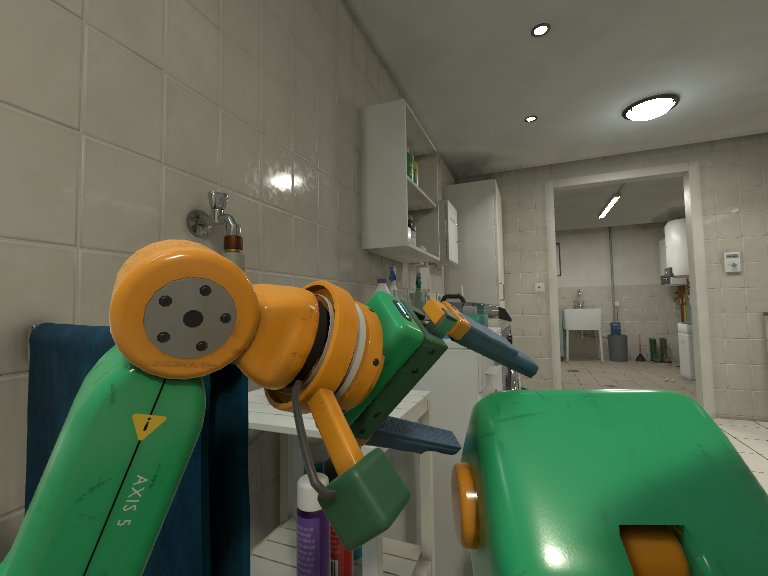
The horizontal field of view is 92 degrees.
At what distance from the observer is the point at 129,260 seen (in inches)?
6.14

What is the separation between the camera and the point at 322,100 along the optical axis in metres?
1.41

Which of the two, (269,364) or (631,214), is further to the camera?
(631,214)

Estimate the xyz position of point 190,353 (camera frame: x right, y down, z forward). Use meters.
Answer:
(-0.074, 0.025, 0.140)

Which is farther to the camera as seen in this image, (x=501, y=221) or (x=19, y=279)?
(x=501, y=221)

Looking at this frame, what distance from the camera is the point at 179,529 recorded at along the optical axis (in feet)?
0.88

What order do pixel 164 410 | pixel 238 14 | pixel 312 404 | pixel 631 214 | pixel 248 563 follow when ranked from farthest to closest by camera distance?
1. pixel 631 214
2. pixel 238 14
3. pixel 248 563
4. pixel 312 404
5. pixel 164 410

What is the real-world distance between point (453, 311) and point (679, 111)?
131.95 inches

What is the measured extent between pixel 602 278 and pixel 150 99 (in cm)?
703.2

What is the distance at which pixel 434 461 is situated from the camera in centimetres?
88.4

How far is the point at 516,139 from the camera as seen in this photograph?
2.97m

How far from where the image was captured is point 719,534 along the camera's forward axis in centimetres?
17.3

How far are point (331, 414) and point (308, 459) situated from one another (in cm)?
2.4

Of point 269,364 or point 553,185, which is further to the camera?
point 553,185

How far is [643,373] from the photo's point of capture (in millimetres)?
4906

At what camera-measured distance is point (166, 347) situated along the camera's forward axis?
0.14m

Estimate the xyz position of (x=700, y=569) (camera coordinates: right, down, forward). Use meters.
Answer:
(0.144, 0.128, 0.167)

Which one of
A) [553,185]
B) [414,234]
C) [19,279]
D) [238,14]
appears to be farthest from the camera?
[553,185]

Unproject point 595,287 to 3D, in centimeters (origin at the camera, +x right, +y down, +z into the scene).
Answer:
(367.0, -0.9, 638.7)

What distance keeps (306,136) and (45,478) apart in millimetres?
1319

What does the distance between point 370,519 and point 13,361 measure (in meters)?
0.69

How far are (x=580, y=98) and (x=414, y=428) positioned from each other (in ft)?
9.19

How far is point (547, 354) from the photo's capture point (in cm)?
344.5
